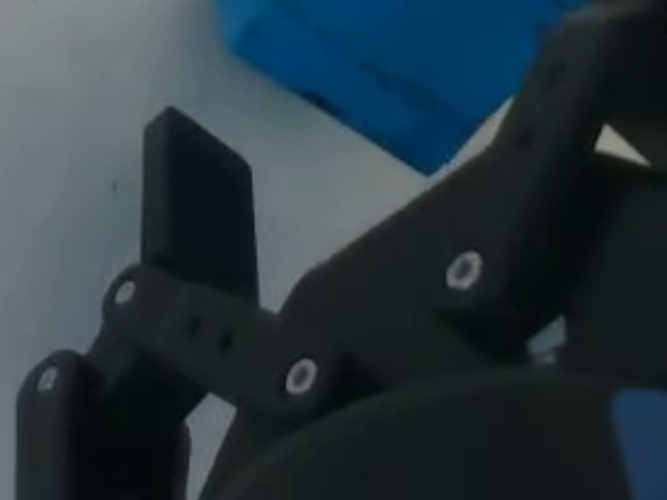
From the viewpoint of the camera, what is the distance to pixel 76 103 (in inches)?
12.44

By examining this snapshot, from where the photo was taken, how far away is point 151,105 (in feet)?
1.048

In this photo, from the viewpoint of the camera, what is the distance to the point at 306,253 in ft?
1.143

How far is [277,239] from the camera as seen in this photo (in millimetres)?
344

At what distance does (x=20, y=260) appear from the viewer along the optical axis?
33.8 cm

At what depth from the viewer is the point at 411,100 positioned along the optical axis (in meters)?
0.269

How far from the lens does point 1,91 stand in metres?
0.312

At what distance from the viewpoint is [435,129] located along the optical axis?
27.3 centimetres
